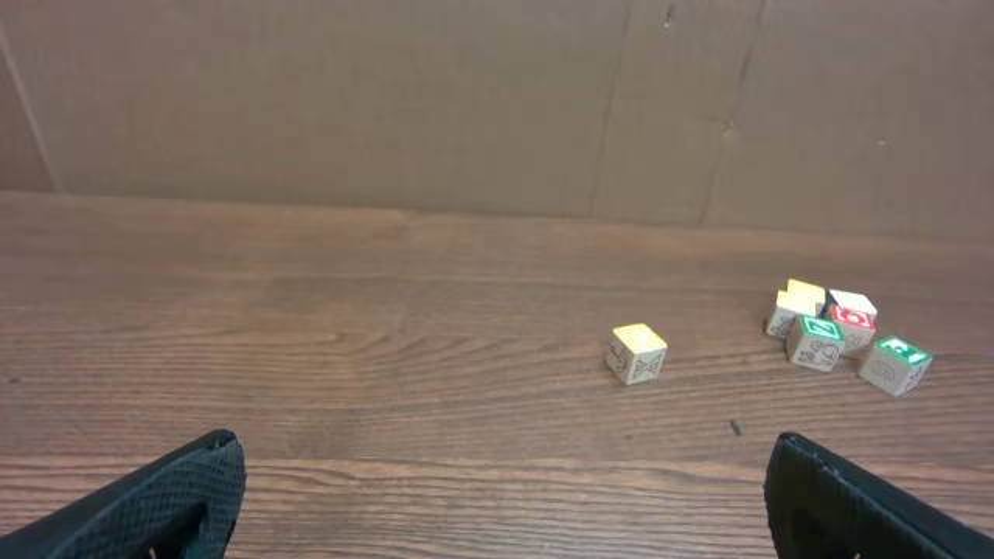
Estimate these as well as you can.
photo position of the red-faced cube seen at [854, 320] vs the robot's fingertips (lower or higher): higher
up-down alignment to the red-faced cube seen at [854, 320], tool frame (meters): 0.14 down
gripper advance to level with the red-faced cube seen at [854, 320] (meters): 0.29
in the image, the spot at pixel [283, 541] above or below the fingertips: below
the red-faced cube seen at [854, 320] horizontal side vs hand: right
